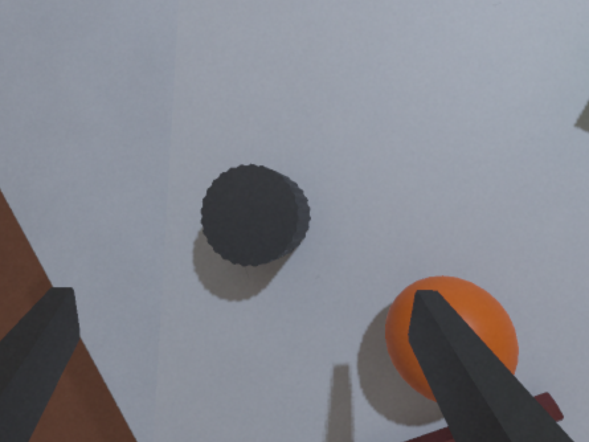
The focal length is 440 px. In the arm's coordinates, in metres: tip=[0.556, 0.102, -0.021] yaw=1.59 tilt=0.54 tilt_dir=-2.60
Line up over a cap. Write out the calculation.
Cap: pixel (254, 215)
Going straight down, the gripper lands at: (293, 277)
Offset right in the image ≈ -0.009 m
Offset up in the image ≈ 0.025 m
Image right, in the arm's axes = (cos(yaw), sin(yaw)) = (cos(1.59), sin(1.59)) = (-0.019, 1.000)
Image up, in the arm's axes = (-sin(yaw), cos(yaw)) = (-1.000, -0.019)
Move = offset right * image right + offset up * image up = -0.009 * (-0.019, 1.000) + 0.025 * (-1.000, -0.019) = (-0.025, -0.009) m
Target = tip + move = (0.556, 0.102) + (-0.025, -0.009) = (0.531, 0.093) m
Distance to move = sqrt((-0.025)^2 + (-0.009)^2) = 0.027 m
Lined up to begin with (within 0.02 m)? 0.027 >= 0.02, so no
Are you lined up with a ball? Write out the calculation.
Ball: pixel (471, 311)
Going straight down, the gripper lands at: (293, 277)
Offset right in the image ≈ 0.060 m
Offset up in the image ≈ -0.003 m
Image right, in the arm's axes = (cos(yaw), sin(yaw)) = (cos(1.59), sin(1.59)) = (-0.019, 1.000)
Image up, in the arm's axes = (-sin(yaw), cos(yaw)) = (-1.000, -0.019)
Move = offset right * image right + offset up * image up = 0.060 * (-0.019, 1.000) + (-0.003) * (-1.000, -0.019) = (0.002, 0.060) m
Target = tip + move = (0.556, 0.102) + (0.002, 0.060) = (0.558, 0.162) m
Distance to move = sqrt(0.002^2 + 0.060^2) = 0.060 m
Lined up (within 0.02 m)? 0.060 >= 0.02, so no
